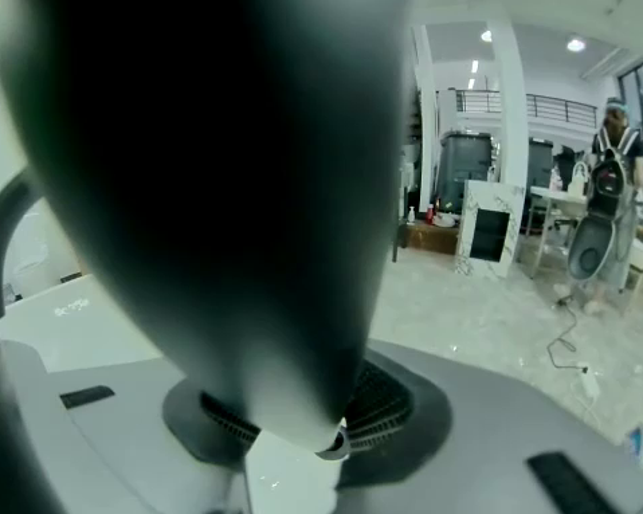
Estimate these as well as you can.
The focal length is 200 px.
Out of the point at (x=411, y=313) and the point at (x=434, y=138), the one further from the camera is the point at (x=434, y=138).
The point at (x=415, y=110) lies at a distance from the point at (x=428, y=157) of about 1.69 m.
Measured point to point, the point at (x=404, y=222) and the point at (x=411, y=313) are 1.23 m apart.
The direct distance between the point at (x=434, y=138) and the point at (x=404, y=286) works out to 1.95 m.
